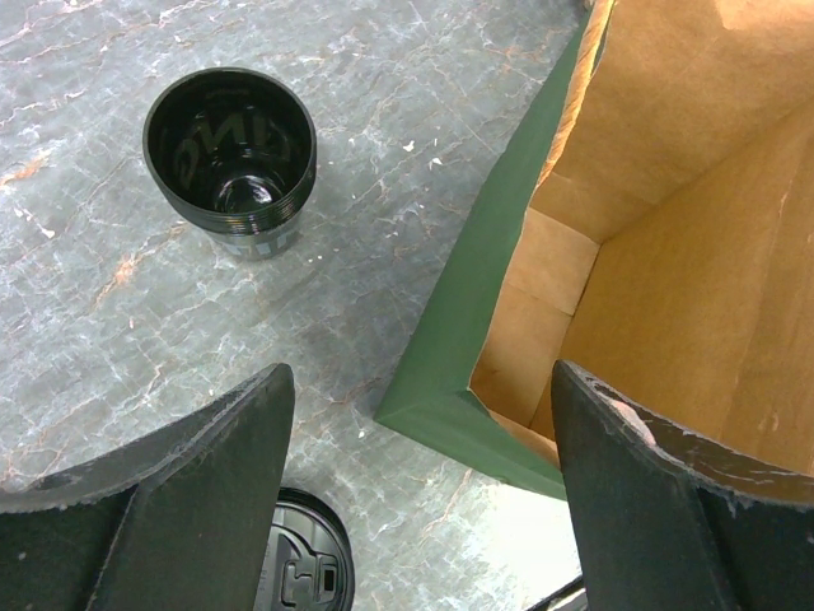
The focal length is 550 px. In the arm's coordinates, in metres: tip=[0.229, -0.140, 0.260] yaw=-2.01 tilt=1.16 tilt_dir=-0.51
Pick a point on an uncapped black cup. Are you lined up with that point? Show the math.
Uncapped black cup: at (232, 159)
Where the gripper would land if lowered straight down: (362, 426)
Offset right in the image ≈ -0.095 m
Offset up in the image ≈ 0.172 m
Image right, in the arm's axes = (cos(yaw), sin(yaw)) = (cos(-2.01), sin(-2.01)) = (-0.425, -0.905)
Image up, in the arm's axes = (-sin(yaw), cos(yaw)) = (0.905, -0.425)
Move = offset right * image right + offset up * image up = -0.095 * (-0.425, -0.905) + 0.172 * (0.905, -0.425) = (0.196, 0.013) m
Goal = tip + move = (0.229, -0.140) + (0.196, 0.013) = (0.425, -0.127) m
Distance to move = sqrt(0.196^2 + 0.013^2) = 0.196 m
Lined up (within 0.02 m)? 0.196 >= 0.02, so no
